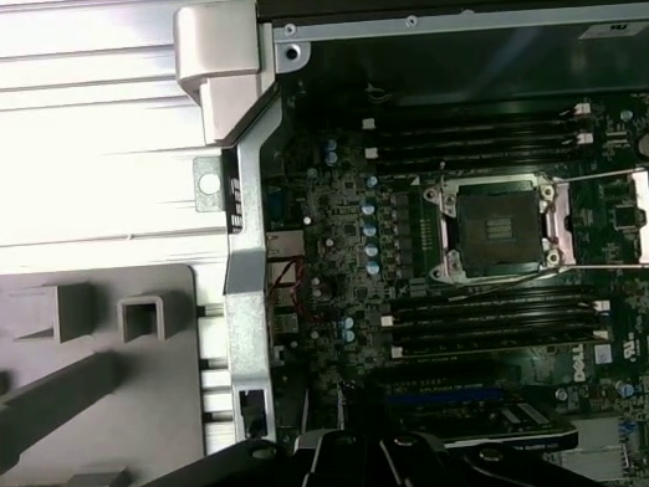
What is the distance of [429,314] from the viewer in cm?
34.4

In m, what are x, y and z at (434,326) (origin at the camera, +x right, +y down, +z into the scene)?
(0.077, 0.058, 0.344)

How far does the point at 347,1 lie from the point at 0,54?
312mm

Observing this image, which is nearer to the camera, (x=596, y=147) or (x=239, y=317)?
(x=239, y=317)

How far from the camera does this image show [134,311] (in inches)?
13.35

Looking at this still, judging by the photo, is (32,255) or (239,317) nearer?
(239,317)

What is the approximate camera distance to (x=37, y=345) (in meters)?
0.365

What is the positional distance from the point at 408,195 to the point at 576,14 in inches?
6.53

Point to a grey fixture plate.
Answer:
[62, 363]

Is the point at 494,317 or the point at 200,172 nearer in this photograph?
the point at 200,172

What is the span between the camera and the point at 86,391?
1.071 ft

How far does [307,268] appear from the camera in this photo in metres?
0.346

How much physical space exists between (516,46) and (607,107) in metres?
0.154

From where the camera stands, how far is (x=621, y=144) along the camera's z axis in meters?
0.346

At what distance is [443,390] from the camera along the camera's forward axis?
34.7cm

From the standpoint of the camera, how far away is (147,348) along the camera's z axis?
1.199ft

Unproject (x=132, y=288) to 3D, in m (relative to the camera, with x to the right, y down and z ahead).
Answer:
(-0.142, 0.034, 0.366)

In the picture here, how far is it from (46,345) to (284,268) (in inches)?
7.62
